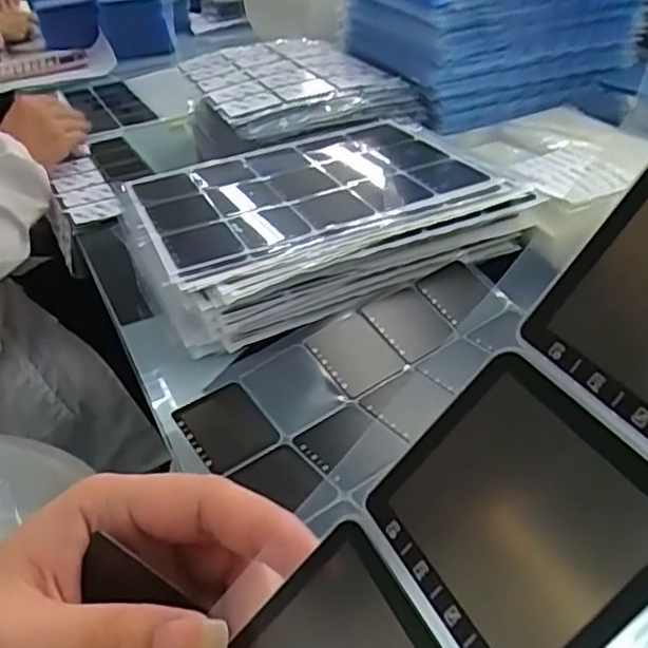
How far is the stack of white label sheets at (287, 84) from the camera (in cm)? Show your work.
Edge pixels: (180, 64), (424, 117)
Physical size: about 28.8 cm
Size in pixels = sqrt((424 - 180)^2 + (117 - 64)^2) = 250 px
Focal length: about 660 px
Depth = focal length * physical size / size in pixels = 660 * 28.8 / 250 = 76.0 cm
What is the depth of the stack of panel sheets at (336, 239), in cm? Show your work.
Edge pixels: (155, 291), (534, 189)
Physical size: about 34.3 cm
Size in pixels = sqrt((534 - 155)^2 + (291 - 189)^2) = 392 px
Depth = focal length * physical size / size in pixels = 660 * 34.3 / 392 = 57.7 cm
